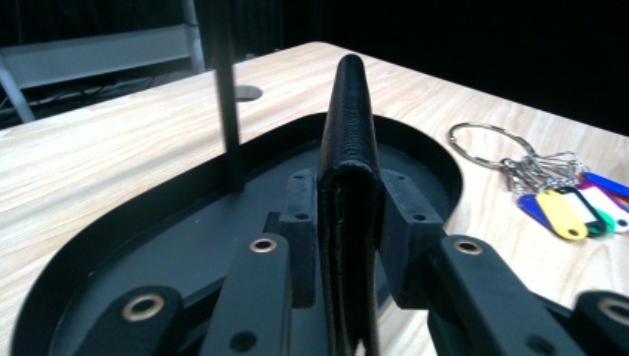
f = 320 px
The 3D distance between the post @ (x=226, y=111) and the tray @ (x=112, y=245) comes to 10.9 centimeters.
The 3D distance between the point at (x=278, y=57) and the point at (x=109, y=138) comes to 29.4 centimeters.
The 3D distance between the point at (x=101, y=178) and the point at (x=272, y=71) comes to 27.9 centimeters.
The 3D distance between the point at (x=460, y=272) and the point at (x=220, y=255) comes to 17.5 centimeters.
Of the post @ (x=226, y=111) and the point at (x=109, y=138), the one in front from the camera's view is the post @ (x=226, y=111).
